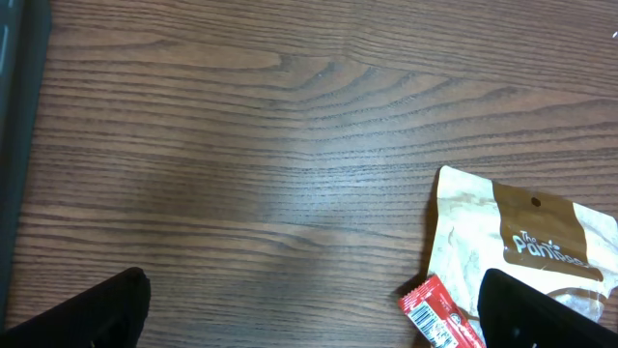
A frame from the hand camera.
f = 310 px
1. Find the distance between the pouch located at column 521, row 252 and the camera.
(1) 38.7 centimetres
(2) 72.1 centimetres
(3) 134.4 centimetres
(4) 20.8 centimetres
4
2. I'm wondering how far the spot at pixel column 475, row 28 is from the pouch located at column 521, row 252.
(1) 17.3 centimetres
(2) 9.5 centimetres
1
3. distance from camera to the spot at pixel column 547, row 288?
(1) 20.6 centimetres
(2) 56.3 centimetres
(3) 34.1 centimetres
1
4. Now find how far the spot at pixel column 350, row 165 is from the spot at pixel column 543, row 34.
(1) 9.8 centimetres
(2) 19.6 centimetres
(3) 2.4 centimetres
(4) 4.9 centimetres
2
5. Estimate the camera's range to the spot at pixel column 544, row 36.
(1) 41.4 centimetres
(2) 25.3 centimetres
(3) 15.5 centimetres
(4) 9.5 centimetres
2
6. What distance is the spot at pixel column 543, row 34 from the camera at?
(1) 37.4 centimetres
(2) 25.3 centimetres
2
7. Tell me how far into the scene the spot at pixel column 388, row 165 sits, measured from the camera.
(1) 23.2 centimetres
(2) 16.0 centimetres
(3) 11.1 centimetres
1
